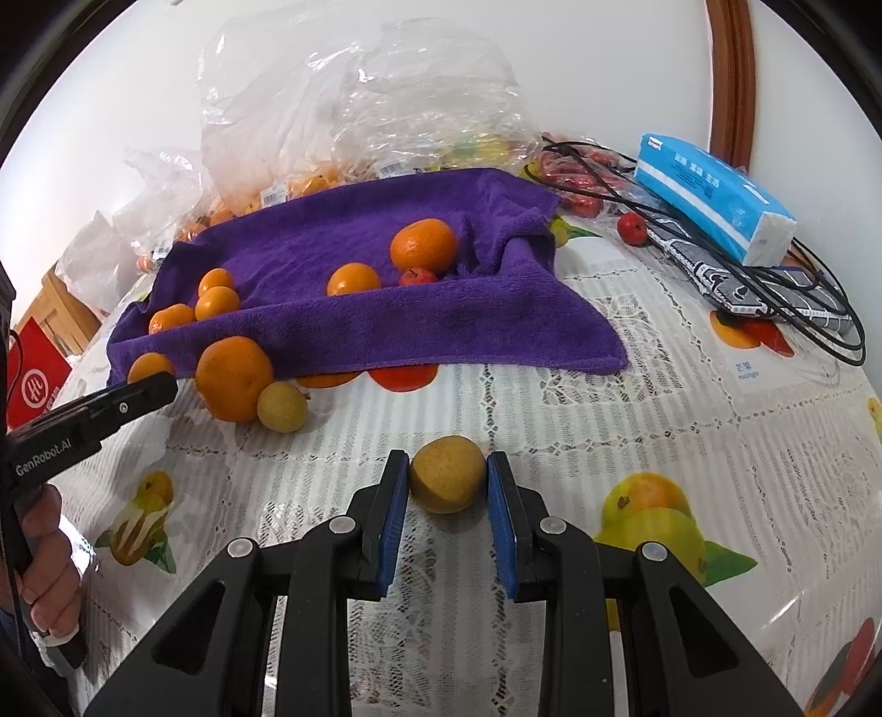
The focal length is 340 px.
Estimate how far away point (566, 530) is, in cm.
7.2
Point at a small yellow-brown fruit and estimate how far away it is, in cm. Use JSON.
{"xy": [447, 482], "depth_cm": 10.2}
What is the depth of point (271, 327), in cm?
15.7
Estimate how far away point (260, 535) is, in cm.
11.5
